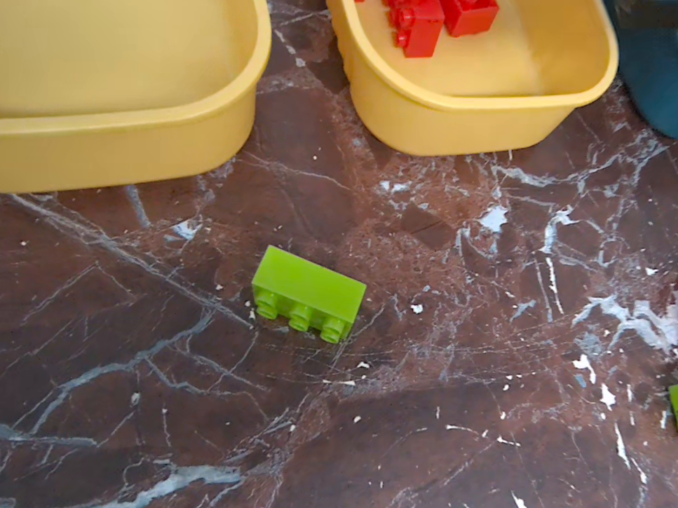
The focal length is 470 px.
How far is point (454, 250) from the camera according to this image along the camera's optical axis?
0.910 feet

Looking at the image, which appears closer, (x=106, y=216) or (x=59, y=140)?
(x=59, y=140)

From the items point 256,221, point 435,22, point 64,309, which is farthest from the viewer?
point 435,22

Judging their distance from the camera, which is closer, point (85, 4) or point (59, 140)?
point (59, 140)

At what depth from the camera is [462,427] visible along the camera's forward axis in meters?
0.240

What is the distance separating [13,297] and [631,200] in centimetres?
35.8

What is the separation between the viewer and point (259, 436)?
0.232 meters

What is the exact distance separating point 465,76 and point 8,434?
0.300 metres

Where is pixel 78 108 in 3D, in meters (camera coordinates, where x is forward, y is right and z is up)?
(0.278, -0.123, 0.066)

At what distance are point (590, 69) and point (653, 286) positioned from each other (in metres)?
0.141

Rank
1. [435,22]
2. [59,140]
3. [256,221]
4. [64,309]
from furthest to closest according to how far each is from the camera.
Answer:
[435,22] → [256,221] → [64,309] → [59,140]

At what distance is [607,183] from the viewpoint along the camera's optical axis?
1.015 ft

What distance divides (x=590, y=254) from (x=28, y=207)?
0.307m

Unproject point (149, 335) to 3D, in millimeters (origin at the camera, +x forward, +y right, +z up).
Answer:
(245, -83, -37)

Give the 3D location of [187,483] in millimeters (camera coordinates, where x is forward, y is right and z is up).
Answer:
(223, -63, -95)

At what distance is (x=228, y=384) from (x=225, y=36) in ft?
0.606

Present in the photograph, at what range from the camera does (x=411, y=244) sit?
27.6 centimetres

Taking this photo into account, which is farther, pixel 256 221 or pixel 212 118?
pixel 256 221

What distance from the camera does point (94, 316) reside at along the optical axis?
0.246m

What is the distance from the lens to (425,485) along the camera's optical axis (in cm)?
22.8

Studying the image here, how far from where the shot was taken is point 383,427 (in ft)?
0.778

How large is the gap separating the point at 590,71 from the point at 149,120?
0.795ft

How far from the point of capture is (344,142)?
295mm
